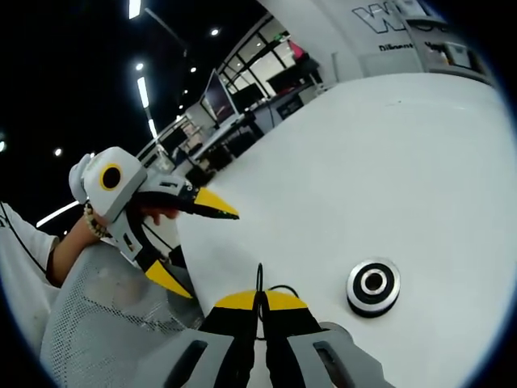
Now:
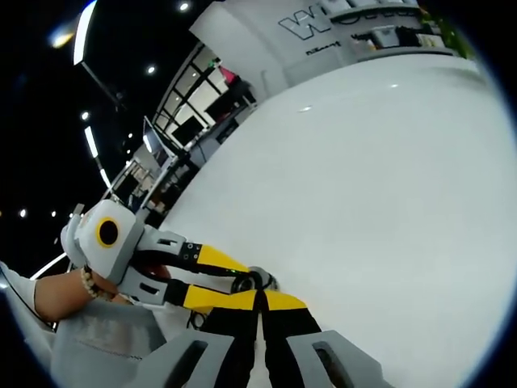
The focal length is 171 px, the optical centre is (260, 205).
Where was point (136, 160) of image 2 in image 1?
[187, 116]
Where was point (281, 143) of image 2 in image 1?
[374, 129]
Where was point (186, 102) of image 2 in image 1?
[247, 69]
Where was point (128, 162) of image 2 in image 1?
[178, 117]
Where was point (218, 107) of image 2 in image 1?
[281, 80]
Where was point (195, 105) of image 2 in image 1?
[257, 74]
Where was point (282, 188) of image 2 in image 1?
[387, 177]
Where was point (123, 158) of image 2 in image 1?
[176, 111]
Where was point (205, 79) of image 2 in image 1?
[271, 50]
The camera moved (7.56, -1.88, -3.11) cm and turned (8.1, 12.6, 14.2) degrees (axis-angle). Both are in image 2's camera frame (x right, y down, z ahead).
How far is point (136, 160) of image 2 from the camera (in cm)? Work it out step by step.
In image 1: (187, 116)
Lens distortion: too large to triangulate
Depth by eye ≈ 348.7 cm
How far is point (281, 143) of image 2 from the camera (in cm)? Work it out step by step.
In image 1: (374, 129)
Lens distortion: too large to triangulate
Depth by eye ≈ 33.9 cm
